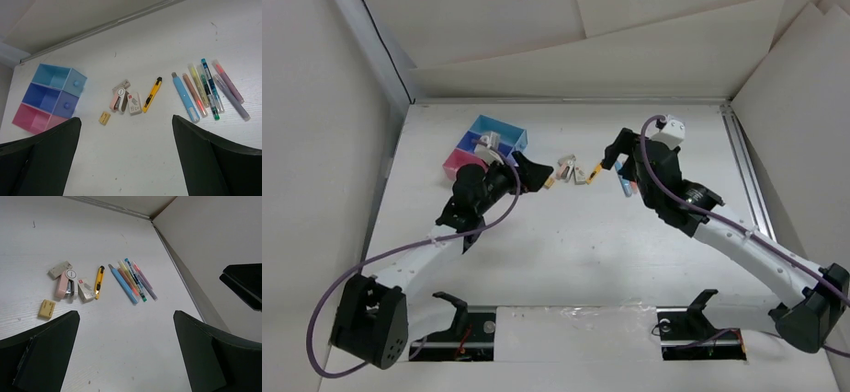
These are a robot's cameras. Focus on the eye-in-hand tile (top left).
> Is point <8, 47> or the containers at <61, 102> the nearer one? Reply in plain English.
It looks like the containers at <61, 102> is nearer.
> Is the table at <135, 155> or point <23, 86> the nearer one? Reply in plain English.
It looks like the table at <135, 155> is nearer.
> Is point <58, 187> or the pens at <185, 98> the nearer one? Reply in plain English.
It looks like point <58, 187> is nearer.
